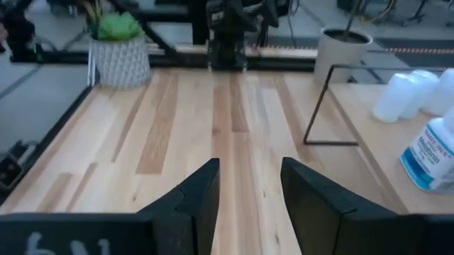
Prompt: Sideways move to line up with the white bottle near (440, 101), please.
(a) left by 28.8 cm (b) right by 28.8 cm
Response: b

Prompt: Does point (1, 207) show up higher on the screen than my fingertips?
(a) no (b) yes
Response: a

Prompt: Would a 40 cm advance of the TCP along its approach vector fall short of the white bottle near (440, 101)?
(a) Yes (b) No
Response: b

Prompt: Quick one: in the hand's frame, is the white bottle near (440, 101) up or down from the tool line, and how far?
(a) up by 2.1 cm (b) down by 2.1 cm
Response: b

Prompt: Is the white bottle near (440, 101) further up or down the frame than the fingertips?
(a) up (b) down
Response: a

